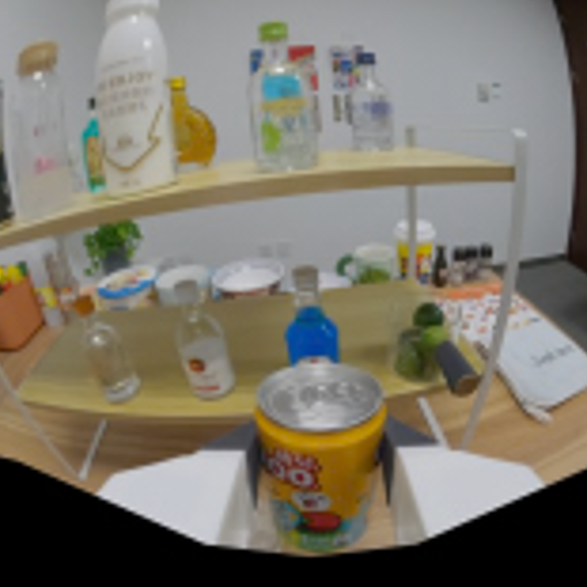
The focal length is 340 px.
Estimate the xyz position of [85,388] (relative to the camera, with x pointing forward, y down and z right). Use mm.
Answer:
(273, 100, -208)

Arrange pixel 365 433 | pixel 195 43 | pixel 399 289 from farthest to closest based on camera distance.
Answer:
pixel 195 43 > pixel 399 289 > pixel 365 433

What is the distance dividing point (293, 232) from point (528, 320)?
1.651 metres

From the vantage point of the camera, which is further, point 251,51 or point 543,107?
point 543,107

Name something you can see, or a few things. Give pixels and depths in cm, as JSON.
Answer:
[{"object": "tall white bottle", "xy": [134, 88], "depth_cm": 15.1}, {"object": "amber bottle", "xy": [191, 126], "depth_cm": 26.5}, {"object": "blue-capped bottle", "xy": [312, 335], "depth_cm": 23.4}, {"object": "yellow drink can", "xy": [320, 456], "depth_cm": 10.1}, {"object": "green cap", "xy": [274, 32], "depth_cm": 15.0}, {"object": "two-level wooden shelf", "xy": [437, 176], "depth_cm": 16.6}]

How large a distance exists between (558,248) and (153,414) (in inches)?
125.57

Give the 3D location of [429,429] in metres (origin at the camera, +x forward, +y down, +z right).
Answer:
(0.376, 0.180, 0.171)

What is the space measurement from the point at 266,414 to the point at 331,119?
6.456ft

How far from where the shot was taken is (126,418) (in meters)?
0.247

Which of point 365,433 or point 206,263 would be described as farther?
point 206,263

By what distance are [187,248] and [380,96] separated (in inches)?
77.64

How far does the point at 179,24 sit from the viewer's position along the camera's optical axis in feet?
4.640

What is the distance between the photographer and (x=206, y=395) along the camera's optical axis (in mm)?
256

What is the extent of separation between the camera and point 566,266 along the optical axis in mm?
2174

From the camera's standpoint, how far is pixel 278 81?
6.26 inches

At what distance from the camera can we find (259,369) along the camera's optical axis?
292 millimetres

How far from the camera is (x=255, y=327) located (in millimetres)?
354

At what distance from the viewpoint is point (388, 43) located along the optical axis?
5.005 ft
